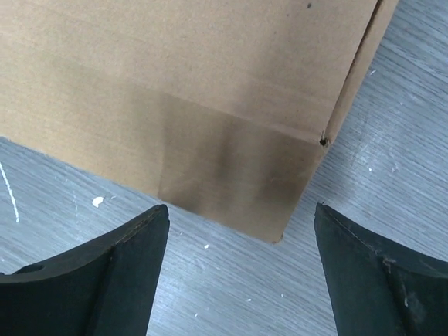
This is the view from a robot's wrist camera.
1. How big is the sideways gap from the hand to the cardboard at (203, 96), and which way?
left by 1.1 centimetres
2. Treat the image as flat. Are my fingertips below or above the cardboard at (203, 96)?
below
